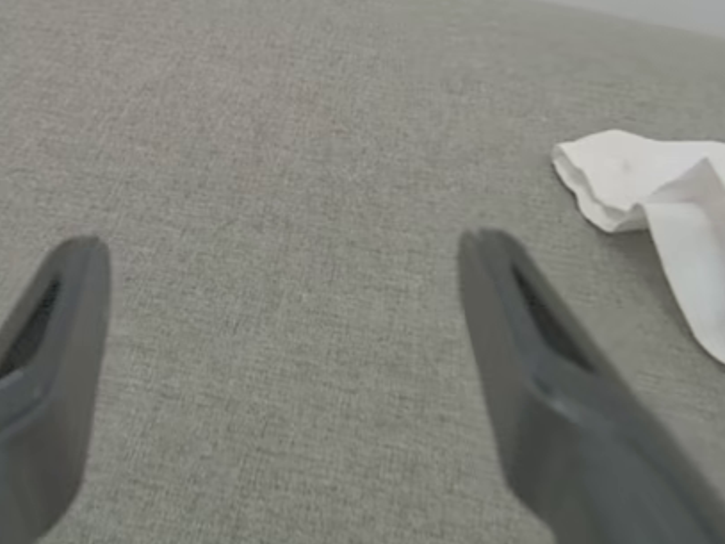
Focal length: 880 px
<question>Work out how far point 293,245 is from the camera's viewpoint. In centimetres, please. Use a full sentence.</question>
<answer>In camera coordinates, point 293,245 has a depth of 27.6 cm.</answer>
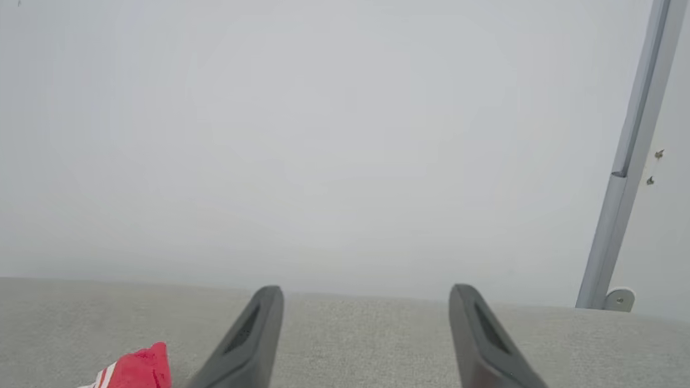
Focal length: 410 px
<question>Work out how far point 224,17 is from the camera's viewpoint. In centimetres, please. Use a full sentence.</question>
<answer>In camera coordinates, point 224,17 has a depth of 52.0 cm.</answer>
